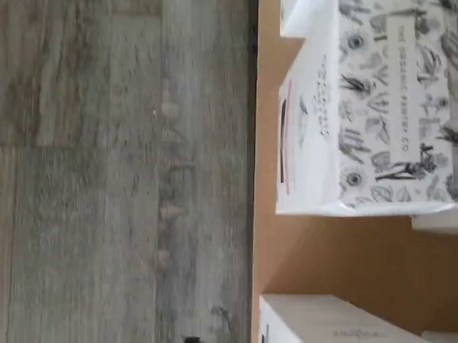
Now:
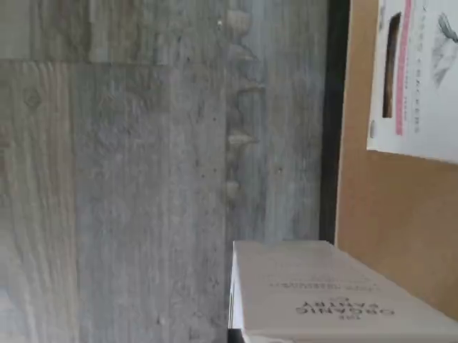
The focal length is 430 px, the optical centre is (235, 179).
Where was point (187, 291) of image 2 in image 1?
out of view
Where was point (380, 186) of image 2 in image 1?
[289, 248]
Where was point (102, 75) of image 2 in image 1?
[46, 155]
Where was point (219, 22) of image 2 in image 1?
[154, 111]
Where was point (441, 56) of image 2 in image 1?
[301, 126]
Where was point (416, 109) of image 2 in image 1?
[294, 172]
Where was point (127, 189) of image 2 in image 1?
[62, 258]
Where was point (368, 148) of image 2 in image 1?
[276, 211]
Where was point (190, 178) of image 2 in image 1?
[123, 247]
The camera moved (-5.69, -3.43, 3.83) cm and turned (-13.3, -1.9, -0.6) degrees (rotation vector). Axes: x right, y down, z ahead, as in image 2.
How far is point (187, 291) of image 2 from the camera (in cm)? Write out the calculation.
Same point in image 1: out of view, so can't triangulate
Depth by eye ≈ 43.3 cm
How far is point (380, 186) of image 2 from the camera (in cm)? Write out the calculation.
Same point in image 1: (289, 248)
Lens distortion: small
With the camera's turn undone = (289, 248) rotated by (13.3, 1.9, 0.6) degrees = (303, 148)
Parallax in x = 303 − 380 = -77 px
Pixels from centre = 303 − 235 = 68 px
Depth = (focal length × move right − pixels from centre × move ahead) ÷ parallax = (430 × (-5.69) − 68 × 3.83) ÷ (-77) = (-2446.7 − 260.44) ÷ (-77) = -2707.14 ÷ (-77) = 35.2 cm
